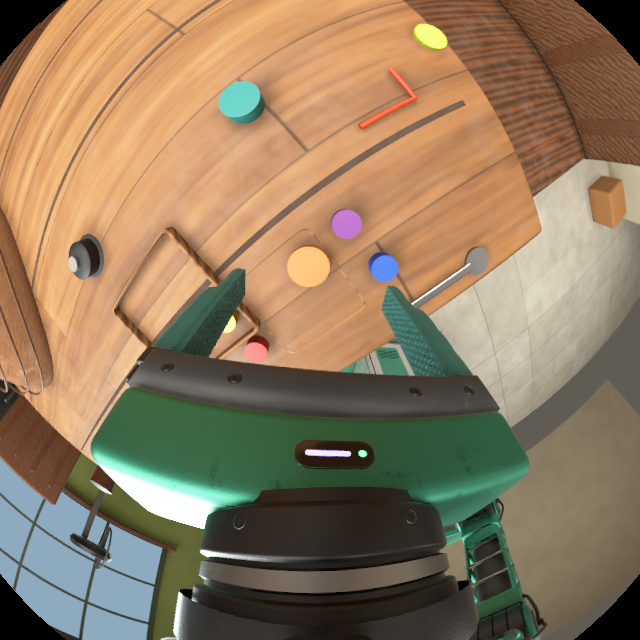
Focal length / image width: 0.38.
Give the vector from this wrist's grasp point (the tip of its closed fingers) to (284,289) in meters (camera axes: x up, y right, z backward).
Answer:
(0.011, -0.040, -0.092)

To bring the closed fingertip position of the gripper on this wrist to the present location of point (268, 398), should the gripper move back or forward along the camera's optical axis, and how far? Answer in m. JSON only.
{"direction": "back", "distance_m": 0.140}

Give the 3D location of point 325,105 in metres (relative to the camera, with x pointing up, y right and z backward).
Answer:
(0.230, 0.006, -0.194)

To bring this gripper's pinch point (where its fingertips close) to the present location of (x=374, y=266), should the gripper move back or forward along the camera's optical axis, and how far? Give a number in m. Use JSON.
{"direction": "forward", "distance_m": 0.062}

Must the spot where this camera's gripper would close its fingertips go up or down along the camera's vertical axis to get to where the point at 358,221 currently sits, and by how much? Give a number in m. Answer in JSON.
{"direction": "up", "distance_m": 0.078}

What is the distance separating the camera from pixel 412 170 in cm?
23.0

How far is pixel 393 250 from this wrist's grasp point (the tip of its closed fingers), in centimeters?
12.9

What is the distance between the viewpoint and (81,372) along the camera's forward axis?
1.217 ft

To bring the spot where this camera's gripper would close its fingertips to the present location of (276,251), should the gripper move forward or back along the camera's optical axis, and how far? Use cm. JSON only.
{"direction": "forward", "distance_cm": 6.8}

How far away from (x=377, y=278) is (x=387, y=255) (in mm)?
29

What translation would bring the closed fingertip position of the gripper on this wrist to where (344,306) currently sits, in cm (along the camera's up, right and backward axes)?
(-0.9, 3.5, -10.5)

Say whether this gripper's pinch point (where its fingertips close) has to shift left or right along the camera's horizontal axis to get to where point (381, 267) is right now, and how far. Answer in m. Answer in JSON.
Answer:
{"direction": "right", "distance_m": 0.073}

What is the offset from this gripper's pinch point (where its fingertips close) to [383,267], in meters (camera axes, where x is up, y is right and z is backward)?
(0.034, 0.076, -0.062)

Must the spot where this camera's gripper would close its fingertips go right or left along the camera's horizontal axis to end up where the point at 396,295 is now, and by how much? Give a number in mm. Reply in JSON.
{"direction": "right", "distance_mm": 64}

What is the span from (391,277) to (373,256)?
0.03 m

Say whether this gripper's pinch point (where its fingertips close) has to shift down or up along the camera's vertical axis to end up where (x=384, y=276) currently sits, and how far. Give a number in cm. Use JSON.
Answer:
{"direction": "up", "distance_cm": 2.4}

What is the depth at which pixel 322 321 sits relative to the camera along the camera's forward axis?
32.1 centimetres

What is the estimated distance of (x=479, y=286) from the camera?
1.16 meters

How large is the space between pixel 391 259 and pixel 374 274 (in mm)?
26

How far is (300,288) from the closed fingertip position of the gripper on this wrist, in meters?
0.10
